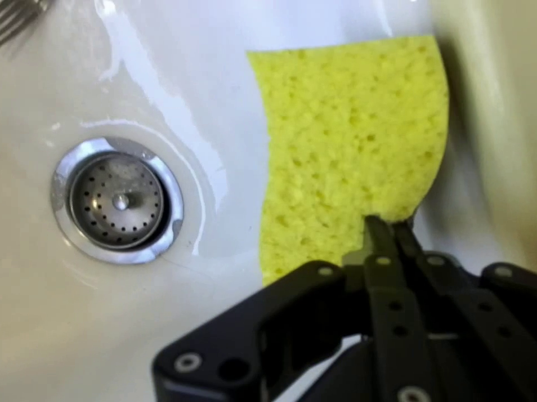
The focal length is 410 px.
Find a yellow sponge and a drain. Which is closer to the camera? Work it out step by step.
Yellow sponge: pixel (351, 128), depth ≈ 17.4 cm
Drain: pixel (117, 201), depth ≈ 35.0 cm
Comparison: 17.4 < 35.0
Closer: yellow sponge
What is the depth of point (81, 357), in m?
0.372
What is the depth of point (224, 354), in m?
0.088
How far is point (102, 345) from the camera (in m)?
0.370
